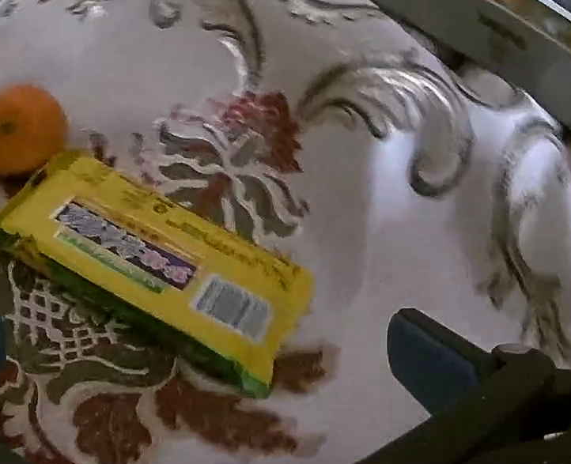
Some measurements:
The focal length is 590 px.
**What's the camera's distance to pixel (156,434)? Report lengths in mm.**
157 millimetres

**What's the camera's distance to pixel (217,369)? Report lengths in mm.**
183 millimetres

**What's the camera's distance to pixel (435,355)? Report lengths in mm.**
111 millimetres

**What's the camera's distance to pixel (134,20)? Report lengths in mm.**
261 millimetres

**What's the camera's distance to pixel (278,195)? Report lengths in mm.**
229 millimetres

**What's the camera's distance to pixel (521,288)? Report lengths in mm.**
216 millimetres

